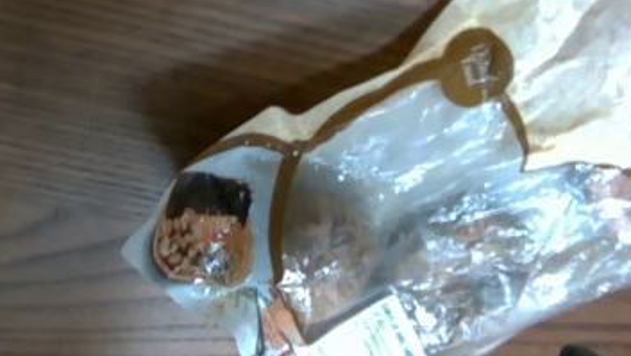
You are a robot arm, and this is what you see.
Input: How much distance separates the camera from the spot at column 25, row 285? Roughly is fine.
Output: 20 centimeters
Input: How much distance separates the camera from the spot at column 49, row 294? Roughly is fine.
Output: 21 centimeters
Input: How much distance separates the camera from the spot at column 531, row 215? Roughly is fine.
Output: 18 centimeters
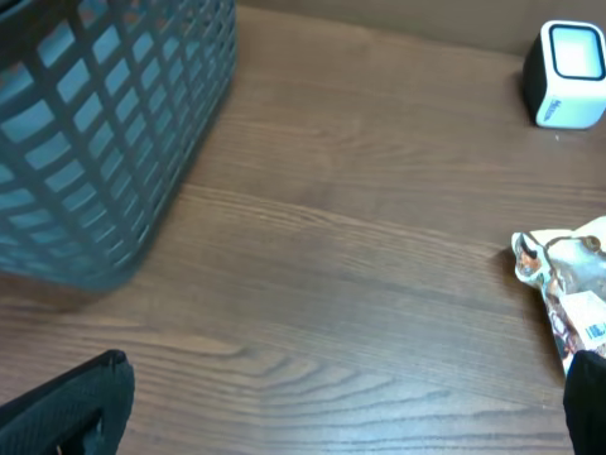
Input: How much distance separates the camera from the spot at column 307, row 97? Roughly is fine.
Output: 55 centimeters
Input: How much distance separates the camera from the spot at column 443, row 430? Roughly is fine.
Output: 33 centimeters
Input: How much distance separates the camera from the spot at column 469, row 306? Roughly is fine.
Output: 39 centimeters
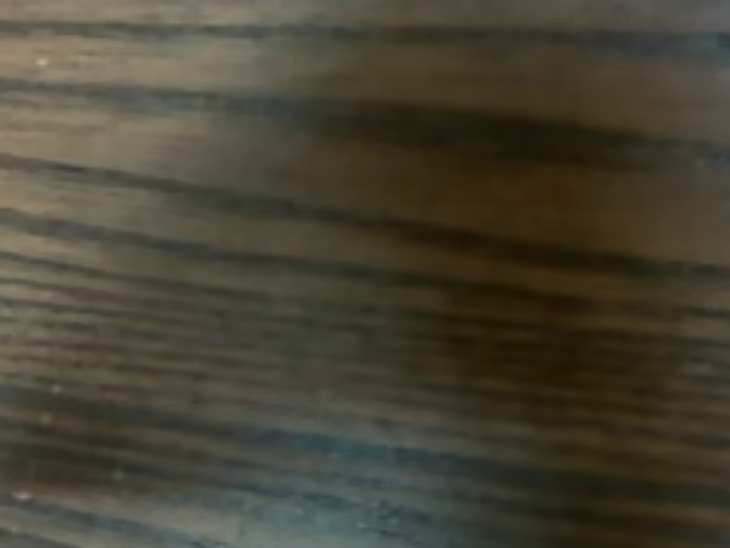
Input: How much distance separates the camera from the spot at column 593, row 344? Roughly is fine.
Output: 10 centimeters
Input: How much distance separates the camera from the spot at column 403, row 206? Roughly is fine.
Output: 10 centimeters
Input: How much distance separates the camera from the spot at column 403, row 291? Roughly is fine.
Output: 10 centimeters
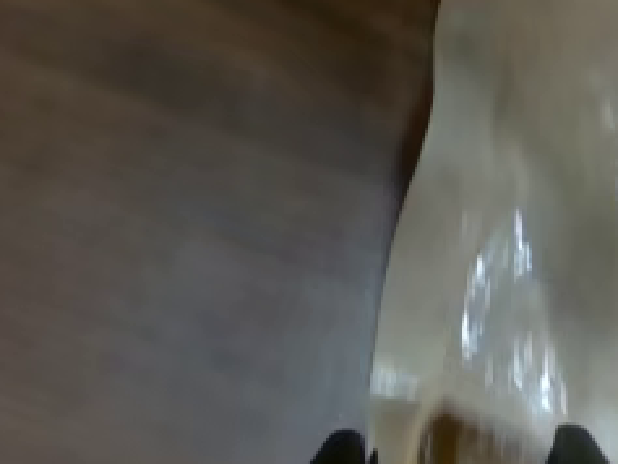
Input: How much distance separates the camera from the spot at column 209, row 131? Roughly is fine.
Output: 12 centimeters
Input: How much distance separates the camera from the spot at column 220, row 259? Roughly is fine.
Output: 13 centimeters
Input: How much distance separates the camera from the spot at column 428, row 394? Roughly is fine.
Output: 13 centimeters
